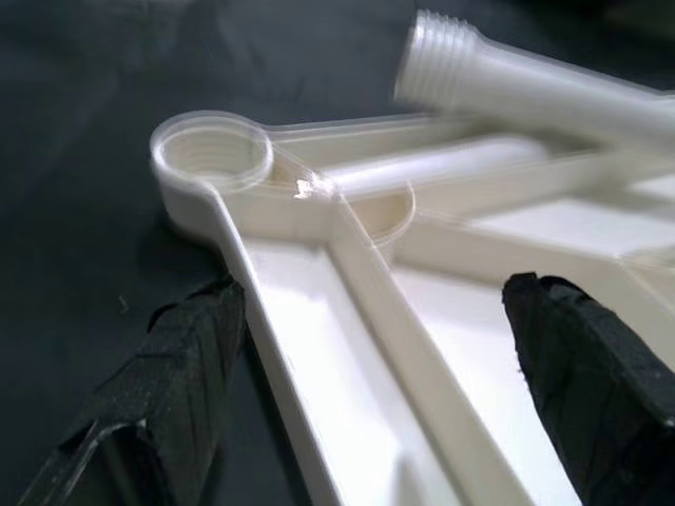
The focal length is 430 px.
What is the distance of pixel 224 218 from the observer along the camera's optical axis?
0.563 feet

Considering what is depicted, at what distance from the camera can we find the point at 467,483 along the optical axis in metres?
0.13

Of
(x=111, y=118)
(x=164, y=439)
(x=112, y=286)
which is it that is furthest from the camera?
(x=111, y=118)

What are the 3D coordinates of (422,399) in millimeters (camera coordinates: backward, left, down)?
(-151, -31, 53)

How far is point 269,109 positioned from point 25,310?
187 millimetres

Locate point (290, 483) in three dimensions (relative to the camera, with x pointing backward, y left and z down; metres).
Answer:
(-0.131, 0.014, 0.072)

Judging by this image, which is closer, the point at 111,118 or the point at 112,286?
the point at 112,286

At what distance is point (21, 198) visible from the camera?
0.654 feet

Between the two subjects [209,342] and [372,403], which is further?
[372,403]

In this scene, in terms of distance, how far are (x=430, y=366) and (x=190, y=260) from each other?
0.11 meters

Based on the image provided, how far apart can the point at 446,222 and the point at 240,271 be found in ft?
0.31

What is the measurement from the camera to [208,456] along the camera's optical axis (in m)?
0.08

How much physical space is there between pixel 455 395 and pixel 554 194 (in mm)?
175

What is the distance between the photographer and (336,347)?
165 millimetres

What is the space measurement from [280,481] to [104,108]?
23.7 cm

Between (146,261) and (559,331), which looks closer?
(559,331)

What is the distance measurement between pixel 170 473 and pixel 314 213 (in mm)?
142

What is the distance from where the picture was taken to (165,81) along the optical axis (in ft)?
0.94

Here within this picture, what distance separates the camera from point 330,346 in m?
0.17

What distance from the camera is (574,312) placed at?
76 mm

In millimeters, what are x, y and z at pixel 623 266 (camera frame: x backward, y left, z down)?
(-196, -135, 7)

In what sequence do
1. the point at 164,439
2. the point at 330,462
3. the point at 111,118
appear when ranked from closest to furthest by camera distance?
the point at 164,439
the point at 330,462
the point at 111,118

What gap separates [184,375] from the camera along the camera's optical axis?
0.223ft
